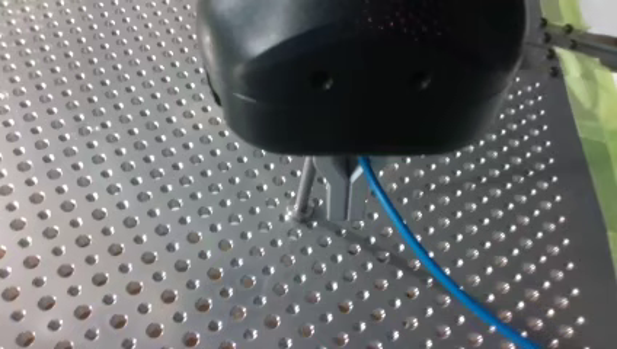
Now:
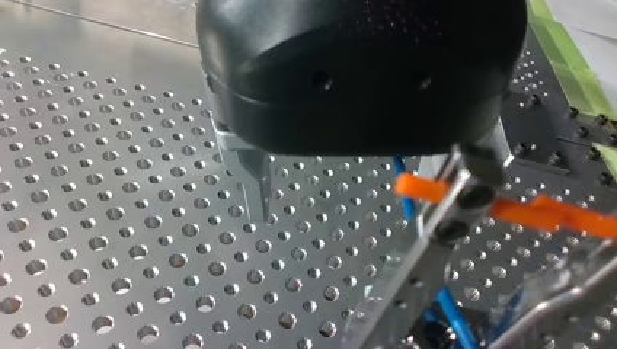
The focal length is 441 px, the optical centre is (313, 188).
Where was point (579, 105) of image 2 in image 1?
[553, 16]
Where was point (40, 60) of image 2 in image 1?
out of view
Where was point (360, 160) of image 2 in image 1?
hidden
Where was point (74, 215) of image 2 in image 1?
[157, 74]
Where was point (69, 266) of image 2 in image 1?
[156, 101]
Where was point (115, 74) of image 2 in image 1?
out of view
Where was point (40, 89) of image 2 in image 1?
out of view
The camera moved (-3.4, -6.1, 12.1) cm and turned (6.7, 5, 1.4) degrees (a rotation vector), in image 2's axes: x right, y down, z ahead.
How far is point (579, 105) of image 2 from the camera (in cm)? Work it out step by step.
Match in image 1: (553, 16)
Lens distortion: small
Corrected for the turn = (553, 16) rotated by (-6.7, -5, -1.4) degrees = (494, 74)
Shift in x = 494 - 579 = -85 px
Pixels from centre = 494 - 313 = 181 px
Depth = (focal length × move right - pixels from centre × move ahead) / shift = (441 × (-3.4) - 181 × 12.1) / (-85) = (-1499.4 - 2190.1) / (-85) = -3689.5 / (-85) = 43.4 cm
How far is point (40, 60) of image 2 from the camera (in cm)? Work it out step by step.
Match in image 1: out of view, so can't triangulate
Estimated depth ≈ 30.9 cm
